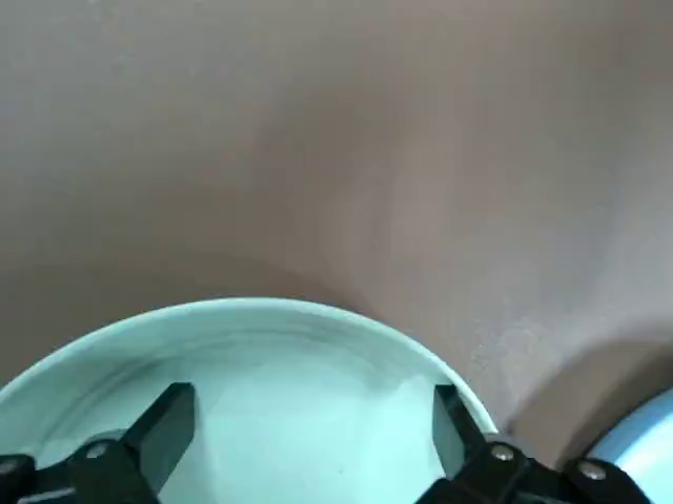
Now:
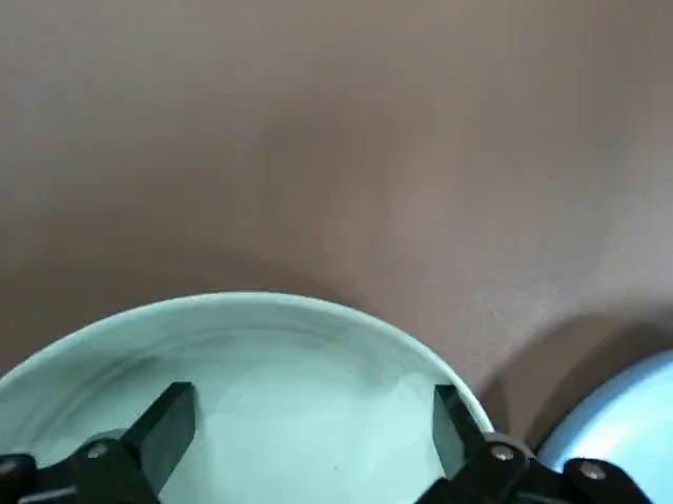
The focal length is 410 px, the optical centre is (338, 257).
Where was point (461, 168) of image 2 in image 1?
[503, 201]
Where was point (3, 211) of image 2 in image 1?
[68, 246]
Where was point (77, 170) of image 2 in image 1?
[138, 206]
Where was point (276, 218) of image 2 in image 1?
[325, 251]
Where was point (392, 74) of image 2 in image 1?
[440, 111]
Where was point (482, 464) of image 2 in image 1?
on the gripper
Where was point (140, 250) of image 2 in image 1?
[195, 282]
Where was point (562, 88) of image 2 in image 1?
[602, 123]
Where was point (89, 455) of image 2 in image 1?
on the gripper
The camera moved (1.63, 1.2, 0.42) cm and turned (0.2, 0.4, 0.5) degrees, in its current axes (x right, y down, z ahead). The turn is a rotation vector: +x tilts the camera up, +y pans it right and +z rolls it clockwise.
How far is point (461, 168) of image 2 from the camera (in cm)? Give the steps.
Same point in image 1: (503, 201)
Lens distortion: small
Without the rotation = (503, 201) rotated by (-0.2, -0.4, -0.5) degrees = (499, 201)
Shift in x = 499 − 461 = 38 px
Pixels from centre = 499 − 338 = 161 px
Depth = (focal length × move right − pixels from centre × move ahead) / shift = (410 × 1.63 − 161 × 0.42) / 38 = (668.3 − 67.62) / 38 = 600.68 / 38 = 15.8 cm
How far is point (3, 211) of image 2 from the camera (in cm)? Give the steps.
Same point in image 1: (68, 246)
Lens distortion: small
Without the rotation = (68, 246) rotated by (-0.2, -0.4, -0.5) degrees = (64, 250)
Shift in x = 64 − 3 = 61 px
Pixels from centre = 64 − 338 = -274 px
Depth = (focal length × move right − pixels from centre × move ahead) / shift = (410 × 1.63 − (-274) × 0.42) / 61 = (668.3 − (-115.08)) / 61 = 783.38 / 61 = 12.8 cm
